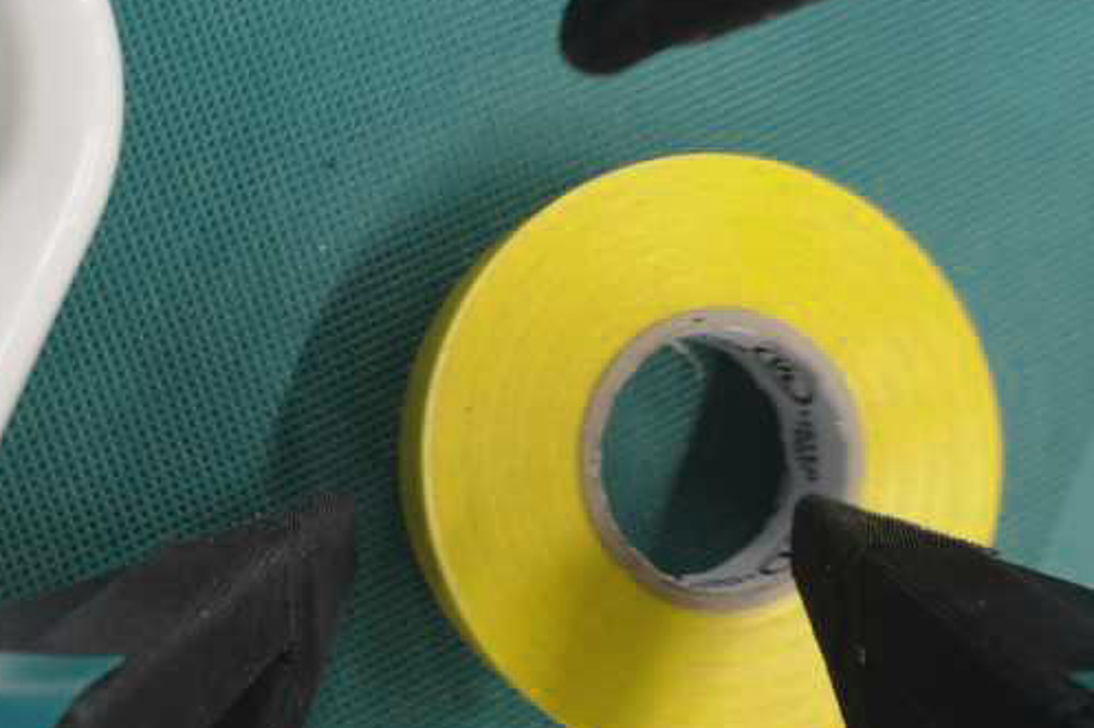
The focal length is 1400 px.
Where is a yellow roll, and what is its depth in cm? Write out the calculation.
Position in the image: (745, 256)
Edges: (515, 686), (878, 211)
Span in pixels = √((878 - 515)² + (686 - 211)²) = 598 px
Physical span ≈ 6.6 cm
Distance = focal length · physical span / span in pixels = 1400 · 6.6 / 598 = 15.5 cm
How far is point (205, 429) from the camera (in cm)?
16.8
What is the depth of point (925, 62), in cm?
19.1
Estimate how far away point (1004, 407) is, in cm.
19.6
